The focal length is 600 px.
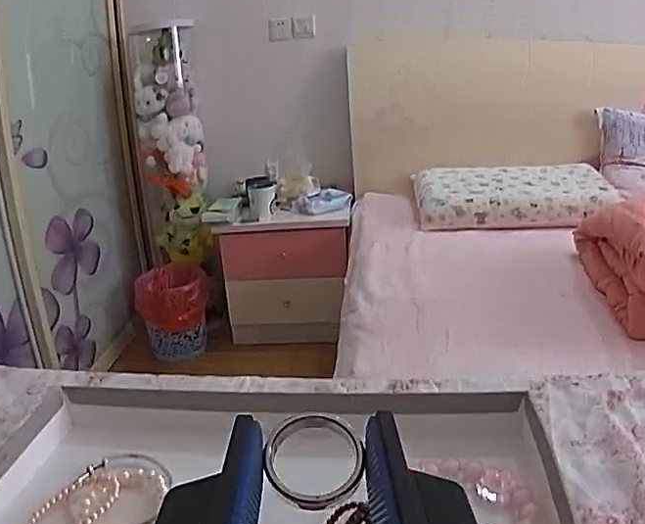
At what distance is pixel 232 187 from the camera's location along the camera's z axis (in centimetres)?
236.4

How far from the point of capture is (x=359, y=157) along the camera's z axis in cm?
220.2

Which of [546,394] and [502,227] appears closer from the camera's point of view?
[546,394]

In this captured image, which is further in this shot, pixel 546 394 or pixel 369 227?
pixel 369 227

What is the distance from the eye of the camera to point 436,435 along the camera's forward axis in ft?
1.21

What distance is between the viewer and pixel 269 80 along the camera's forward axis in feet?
7.31

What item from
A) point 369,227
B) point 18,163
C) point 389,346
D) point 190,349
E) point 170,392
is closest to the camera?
point 170,392

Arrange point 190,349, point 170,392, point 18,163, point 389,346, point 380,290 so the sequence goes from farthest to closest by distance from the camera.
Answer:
point 190,349, point 18,163, point 380,290, point 389,346, point 170,392

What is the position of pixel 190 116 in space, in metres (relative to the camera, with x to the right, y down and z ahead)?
(-0.480, -0.534, 2.128)

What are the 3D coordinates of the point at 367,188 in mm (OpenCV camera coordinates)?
(167, -272, 2230)

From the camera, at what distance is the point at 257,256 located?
6.795ft

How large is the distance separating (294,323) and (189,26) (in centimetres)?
116.0

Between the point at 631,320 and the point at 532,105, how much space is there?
3.957 feet

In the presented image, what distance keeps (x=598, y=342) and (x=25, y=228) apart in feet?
4.95

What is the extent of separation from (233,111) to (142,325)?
917mm

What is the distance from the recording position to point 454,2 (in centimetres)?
207.2

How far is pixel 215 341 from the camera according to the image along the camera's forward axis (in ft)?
7.28

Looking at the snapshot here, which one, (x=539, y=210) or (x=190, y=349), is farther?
(x=190, y=349)

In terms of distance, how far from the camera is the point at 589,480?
12.68 inches

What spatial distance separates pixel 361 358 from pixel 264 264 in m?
0.99

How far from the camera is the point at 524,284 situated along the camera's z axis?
141.6 centimetres

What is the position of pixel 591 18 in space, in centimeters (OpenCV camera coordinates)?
(103.3, -94.1, 202.6)

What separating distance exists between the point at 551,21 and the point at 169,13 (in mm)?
1465
